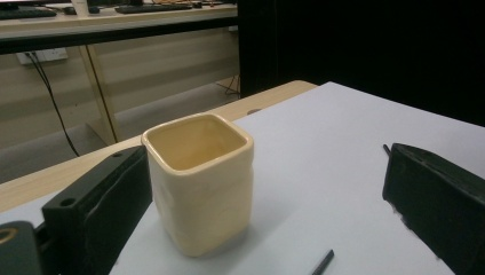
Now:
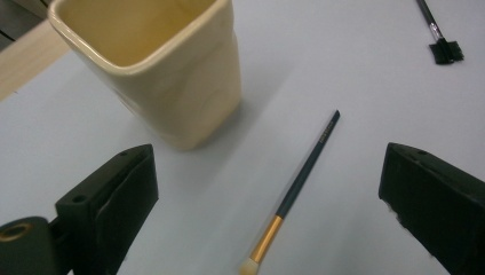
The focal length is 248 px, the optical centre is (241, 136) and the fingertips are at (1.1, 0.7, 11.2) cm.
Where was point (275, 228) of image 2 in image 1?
out of view
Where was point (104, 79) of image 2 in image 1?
[158, 177]
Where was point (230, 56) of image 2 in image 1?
[246, 183]
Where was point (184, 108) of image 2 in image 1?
[204, 212]
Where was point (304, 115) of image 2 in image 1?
[302, 248]
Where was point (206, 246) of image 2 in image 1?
out of view
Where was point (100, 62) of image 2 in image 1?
[162, 164]
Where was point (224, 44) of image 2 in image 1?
[243, 173]
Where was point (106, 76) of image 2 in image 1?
[162, 173]
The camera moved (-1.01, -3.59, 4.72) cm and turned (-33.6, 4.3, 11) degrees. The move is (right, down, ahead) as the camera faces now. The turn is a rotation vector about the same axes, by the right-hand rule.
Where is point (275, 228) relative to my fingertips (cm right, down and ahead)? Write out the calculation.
In image 1: out of view, so can't triangulate
Estimated depth ~ 18.5 cm
Right of the camera = (x - centre x) * depth / focal length = (275 - 241) * 18.5 / 248 = 2.5 cm
Down from the camera = (y - centre y) * depth / focal length = (228 - 136) * 18.5 / 248 = 6.9 cm
Offset = (right, down, depth) - fingertips = (2.5, 6.9, 18.5) - (1.1, 0.7, 11.2) = (1.4, 6.2, 7.3) cm
Is that point where the fingertips would close? no
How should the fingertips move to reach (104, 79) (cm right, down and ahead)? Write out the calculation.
In image 1: (158, 177)
Lens distortion: small
With the camera's turn undone = (158, 177) rotated by (33.6, -4.3, -11) degrees = (126, 44)
Disparity in y = 44 - 79 = -35 px
Pixels from centre = 44 - 136 = -92 px
Depth = (focal length * move down - pixels from centre * move ahead) / disparity = (248 * (-3.59) - (-92) * 4.72) / (-35) = (-890.32 - (-434.24)) / (-35) = -456.08 / (-35) = 13.0 cm
Right of the camera = (x - centre x) * depth / focal length = (104 - 241) * 13.0 / 248 = -7.2 cm
Down from the camera = (y - centre y) * depth / focal length = (79 - 136) * 13.0 / 248 = -3.0 cm
Offset = (right, down, depth) - fingertips = (-7.2, -3.0, 13.0) - (1.1, 0.7, 11.2) = (-8.3, -3.7, 1.8) cm
Is that point where the fingertips would close? no
